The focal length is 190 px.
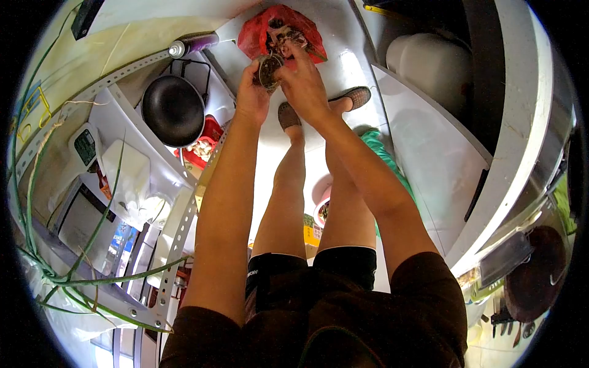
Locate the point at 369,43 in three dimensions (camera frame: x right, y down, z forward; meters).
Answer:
(0.317, -0.555, 0.617)

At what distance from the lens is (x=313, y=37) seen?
562 millimetres

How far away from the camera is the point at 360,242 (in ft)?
1.521

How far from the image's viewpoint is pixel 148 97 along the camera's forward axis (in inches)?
22.38

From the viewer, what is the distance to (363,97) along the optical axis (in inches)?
30.05

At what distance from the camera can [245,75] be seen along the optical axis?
11.85 inches

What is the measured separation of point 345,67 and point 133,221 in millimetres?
1018

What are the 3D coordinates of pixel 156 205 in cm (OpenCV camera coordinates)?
(-40.1, 9.0, 43.0)

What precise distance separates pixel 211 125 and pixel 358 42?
0.736 meters

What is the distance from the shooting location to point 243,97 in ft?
1.015

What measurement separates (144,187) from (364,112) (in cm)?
95.1

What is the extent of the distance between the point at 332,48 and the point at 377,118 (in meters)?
0.418

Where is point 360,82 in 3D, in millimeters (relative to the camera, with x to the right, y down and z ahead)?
(298, -419, 750)

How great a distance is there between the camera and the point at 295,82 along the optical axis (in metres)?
0.308

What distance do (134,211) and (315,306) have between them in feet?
2.009

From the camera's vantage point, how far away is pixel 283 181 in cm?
63.1

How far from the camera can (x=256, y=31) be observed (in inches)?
19.52
